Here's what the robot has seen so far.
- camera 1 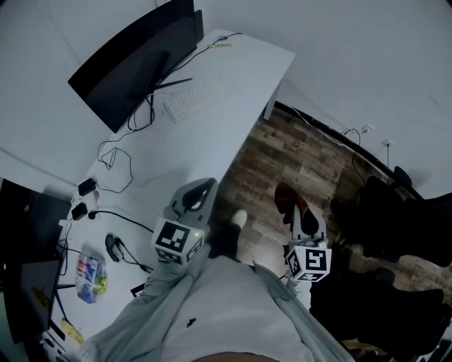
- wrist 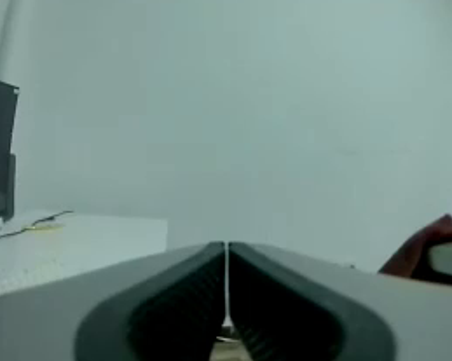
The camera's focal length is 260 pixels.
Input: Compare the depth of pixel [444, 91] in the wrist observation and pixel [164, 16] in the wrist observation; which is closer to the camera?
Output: pixel [164, 16] in the wrist observation
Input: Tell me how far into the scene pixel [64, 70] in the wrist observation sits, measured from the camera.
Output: 0.971 m
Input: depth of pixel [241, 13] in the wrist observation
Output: 1.136 m
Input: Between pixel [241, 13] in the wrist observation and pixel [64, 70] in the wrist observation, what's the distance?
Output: 0.900 m
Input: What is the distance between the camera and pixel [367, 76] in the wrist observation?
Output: 1.376 m
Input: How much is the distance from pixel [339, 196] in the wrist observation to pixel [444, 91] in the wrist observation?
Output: 1.228 m
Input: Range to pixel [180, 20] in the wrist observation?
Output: 1.068 m
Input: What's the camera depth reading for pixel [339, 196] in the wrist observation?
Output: 1.444 m
